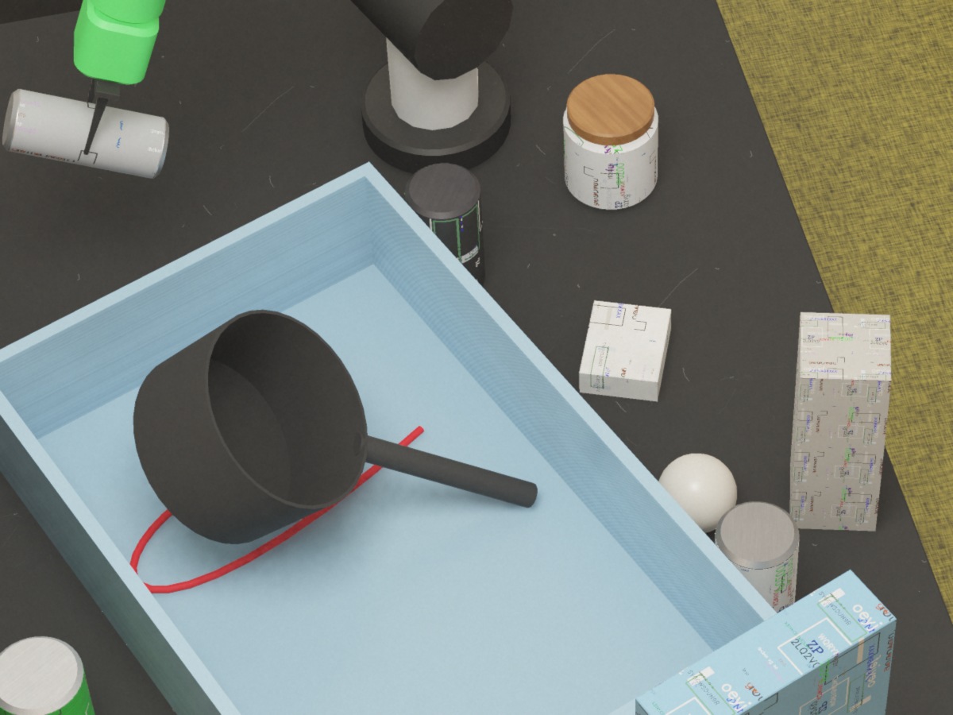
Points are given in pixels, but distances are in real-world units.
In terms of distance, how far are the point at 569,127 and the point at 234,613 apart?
1.817 feet

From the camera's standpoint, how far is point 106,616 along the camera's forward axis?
2.532 metres

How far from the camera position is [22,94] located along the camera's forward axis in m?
2.574

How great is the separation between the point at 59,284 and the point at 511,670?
0.591 meters

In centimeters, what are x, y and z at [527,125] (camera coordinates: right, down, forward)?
(4.8, -21.7, 287.2)

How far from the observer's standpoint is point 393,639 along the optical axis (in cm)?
250.5

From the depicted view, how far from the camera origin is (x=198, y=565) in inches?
100.79

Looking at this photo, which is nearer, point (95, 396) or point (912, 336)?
point (95, 396)

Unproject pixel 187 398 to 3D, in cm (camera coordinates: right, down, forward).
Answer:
(-22.7, 3.2, 240.4)

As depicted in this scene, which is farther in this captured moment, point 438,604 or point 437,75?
point 437,75

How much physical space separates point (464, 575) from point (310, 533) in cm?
13.9

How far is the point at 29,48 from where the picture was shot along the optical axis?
116.67 inches

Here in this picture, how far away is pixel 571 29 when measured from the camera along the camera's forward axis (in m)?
2.951

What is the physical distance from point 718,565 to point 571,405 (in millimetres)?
198

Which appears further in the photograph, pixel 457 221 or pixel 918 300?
pixel 918 300

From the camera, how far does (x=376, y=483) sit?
2.608 meters

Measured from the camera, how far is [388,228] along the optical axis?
268.5 centimetres
